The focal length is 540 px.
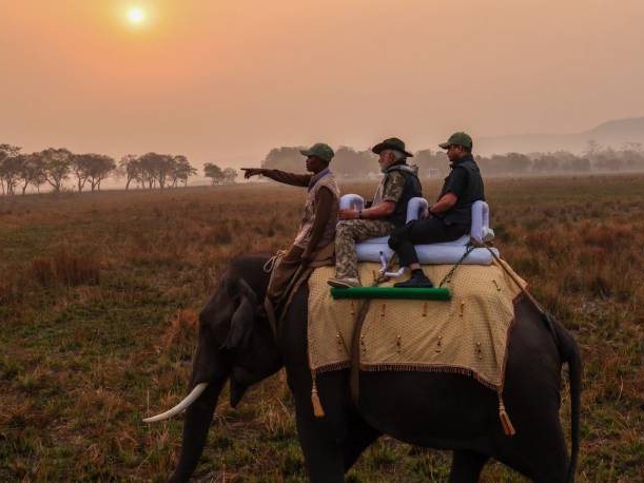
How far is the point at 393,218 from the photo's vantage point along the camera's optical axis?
432cm

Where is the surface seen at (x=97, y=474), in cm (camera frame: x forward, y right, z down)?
(527, -214, 222)

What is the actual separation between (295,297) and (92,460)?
2.99 metres

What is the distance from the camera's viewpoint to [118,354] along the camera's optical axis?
8470mm

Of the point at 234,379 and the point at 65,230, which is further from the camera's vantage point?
the point at 65,230

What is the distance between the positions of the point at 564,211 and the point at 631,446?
23.5 metres

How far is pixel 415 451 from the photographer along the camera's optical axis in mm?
5595

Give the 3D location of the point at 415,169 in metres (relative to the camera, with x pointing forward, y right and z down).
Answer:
(4.25, 0.74, -0.57)

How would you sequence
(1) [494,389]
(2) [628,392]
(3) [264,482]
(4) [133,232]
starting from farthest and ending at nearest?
1. (4) [133,232]
2. (2) [628,392]
3. (3) [264,482]
4. (1) [494,389]

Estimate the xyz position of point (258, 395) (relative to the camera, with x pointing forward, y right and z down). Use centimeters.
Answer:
(698, -80, 197)

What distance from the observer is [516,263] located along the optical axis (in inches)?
500

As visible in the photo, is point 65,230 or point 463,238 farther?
point 65,230

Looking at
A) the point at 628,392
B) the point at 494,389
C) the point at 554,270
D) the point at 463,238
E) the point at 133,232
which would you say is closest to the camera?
the point at 494,389

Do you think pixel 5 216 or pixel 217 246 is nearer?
pixel 217 246

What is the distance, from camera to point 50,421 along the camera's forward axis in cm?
640

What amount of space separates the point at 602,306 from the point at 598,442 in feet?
16.3

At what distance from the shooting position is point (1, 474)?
5.34 meters

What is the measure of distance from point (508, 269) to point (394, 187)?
3.43 ft

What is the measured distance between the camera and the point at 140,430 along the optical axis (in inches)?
239

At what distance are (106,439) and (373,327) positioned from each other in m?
3.72

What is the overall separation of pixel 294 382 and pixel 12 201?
70937 mm

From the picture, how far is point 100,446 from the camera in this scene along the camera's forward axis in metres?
5.69

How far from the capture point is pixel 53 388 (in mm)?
7263
